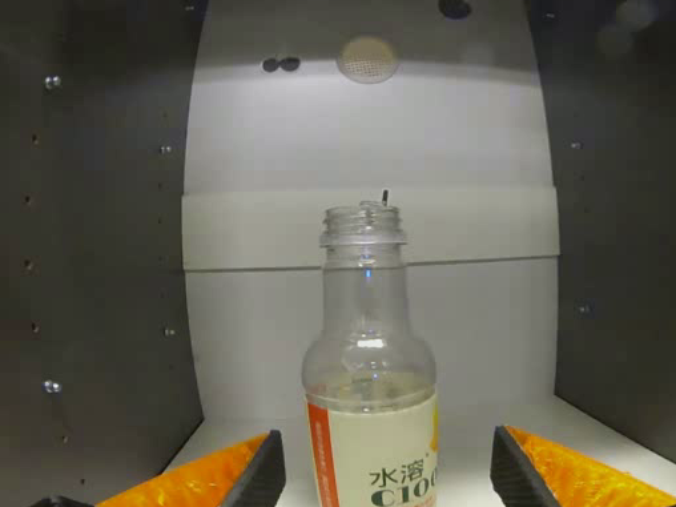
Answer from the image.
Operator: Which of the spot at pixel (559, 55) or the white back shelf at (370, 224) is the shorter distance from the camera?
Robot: the white back shelf at (370, 224)
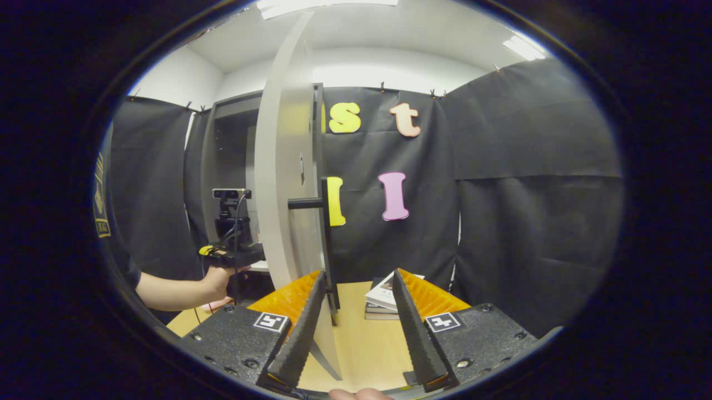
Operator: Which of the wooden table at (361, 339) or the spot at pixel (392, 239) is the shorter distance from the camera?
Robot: the wooden table at (361, 339)
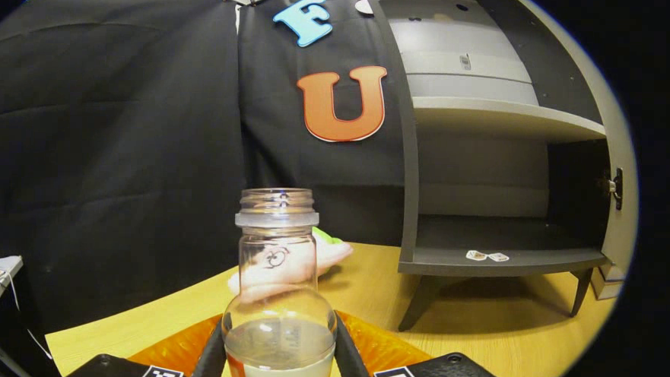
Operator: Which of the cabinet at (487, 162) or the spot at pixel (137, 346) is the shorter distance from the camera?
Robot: the spot at pixel (137, 346)
